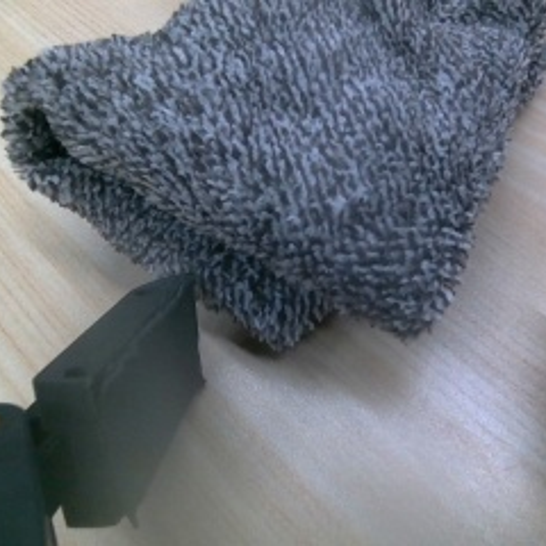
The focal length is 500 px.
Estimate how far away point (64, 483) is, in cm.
6.1
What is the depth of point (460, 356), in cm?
10.5
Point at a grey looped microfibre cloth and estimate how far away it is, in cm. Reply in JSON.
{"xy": [267, 139], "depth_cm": 8.3}
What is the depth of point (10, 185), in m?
0.128
